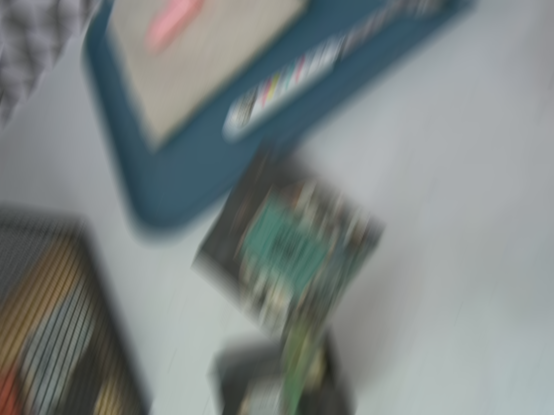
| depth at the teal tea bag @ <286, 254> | 0.18 m |
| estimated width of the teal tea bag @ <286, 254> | 0.09 m |
